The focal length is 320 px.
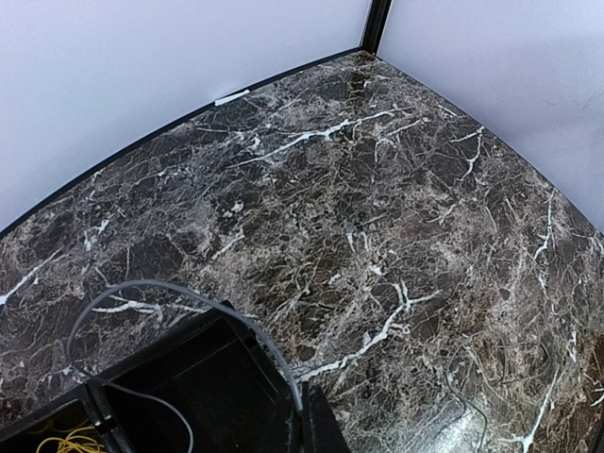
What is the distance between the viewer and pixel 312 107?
1.532 feet

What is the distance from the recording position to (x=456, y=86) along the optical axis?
56.6 cm

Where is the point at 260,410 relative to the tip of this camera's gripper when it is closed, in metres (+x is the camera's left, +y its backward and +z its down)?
(0.031, -0.151, 0.099)

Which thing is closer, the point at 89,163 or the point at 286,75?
the point at 89,163

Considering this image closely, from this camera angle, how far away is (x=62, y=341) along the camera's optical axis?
0.823 ft

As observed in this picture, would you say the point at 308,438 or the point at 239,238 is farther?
the point at 239,238

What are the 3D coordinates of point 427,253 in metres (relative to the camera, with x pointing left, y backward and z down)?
(-0.151, -0.346, 0.029)

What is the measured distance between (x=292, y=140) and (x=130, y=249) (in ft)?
0.81

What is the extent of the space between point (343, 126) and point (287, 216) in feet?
0.59

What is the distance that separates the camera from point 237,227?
0.34m

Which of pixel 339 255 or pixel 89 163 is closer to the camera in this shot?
pixel 339 255

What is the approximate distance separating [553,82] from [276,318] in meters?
0.60

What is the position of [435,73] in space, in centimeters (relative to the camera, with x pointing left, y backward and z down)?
(-29.7, -58.4, -32.5)

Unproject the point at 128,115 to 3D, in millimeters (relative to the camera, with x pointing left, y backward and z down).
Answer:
(224, -383, -152)

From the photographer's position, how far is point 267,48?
479 millimetres

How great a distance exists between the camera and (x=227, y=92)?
0.49 meters

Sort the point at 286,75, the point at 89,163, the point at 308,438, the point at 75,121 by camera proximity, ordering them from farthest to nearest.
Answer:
1. the point at 286,75
2. the point at 89,163
3. the point at 75,121
4. the point at 308,438

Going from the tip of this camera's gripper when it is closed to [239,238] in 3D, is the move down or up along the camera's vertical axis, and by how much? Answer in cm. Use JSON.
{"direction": "up", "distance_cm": 4.3}

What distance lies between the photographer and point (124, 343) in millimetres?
261

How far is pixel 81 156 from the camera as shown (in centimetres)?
36.2

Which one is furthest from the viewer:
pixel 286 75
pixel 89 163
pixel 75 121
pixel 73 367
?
pixel 286 75

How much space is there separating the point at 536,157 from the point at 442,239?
0.37 meters

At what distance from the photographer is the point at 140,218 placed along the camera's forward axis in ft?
1.10

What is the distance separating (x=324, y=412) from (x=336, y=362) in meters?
0.22

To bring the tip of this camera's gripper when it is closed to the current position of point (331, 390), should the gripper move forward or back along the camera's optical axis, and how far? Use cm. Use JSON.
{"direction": "forward", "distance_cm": 16.8}

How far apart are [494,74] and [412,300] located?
1.582ft

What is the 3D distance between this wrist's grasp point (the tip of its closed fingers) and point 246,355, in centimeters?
12.1
